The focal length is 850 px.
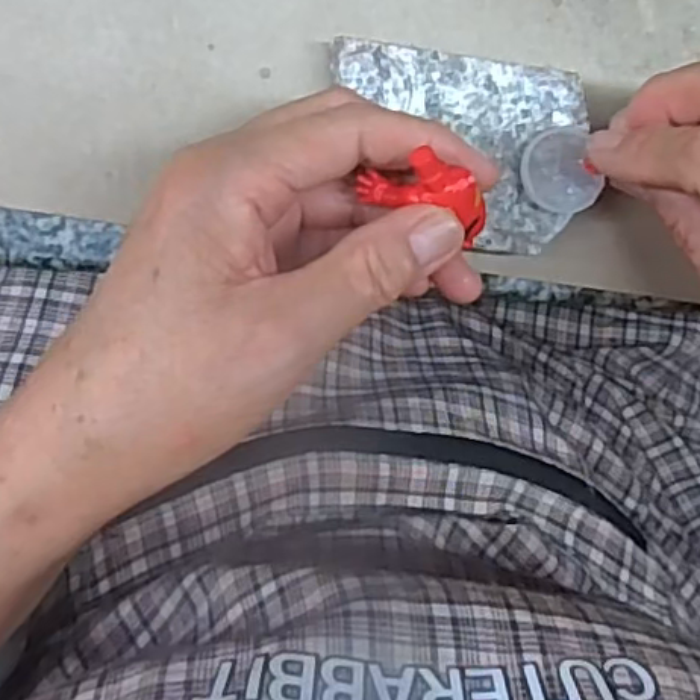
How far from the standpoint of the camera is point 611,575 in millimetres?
376

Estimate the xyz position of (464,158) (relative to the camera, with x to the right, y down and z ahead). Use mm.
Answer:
(31, -52, 223)

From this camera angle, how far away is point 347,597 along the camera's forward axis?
0.25 metres

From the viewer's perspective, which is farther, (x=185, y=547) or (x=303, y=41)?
(x=185, y=547)

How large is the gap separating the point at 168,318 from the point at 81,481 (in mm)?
43

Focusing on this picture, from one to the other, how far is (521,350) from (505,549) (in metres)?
0.13

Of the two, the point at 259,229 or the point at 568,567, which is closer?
the point at 259,229

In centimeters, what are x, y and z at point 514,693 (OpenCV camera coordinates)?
(4.1, 8.3, 23.3)

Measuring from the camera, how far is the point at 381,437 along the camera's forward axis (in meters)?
0.36

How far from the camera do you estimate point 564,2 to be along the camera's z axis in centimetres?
27.5

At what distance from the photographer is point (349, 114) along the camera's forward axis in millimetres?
215

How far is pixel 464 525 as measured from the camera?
0.34 metres

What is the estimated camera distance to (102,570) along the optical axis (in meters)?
0.34

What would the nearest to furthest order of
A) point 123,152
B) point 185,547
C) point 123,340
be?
point 123,340 → point 123,152 → point 185,547

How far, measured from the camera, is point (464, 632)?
0.795ft

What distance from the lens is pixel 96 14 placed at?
0.25m

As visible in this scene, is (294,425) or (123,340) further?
(294,425)

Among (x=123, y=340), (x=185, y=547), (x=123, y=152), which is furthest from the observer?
(x=185, y=547)

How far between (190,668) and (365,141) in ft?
0.45

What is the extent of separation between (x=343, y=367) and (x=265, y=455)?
2.69 inches

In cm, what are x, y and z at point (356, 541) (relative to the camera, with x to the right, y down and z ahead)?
(0.3, 6.3, 31.3)

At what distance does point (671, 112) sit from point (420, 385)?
0.606 feet

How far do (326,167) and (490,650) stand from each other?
0.434 ft
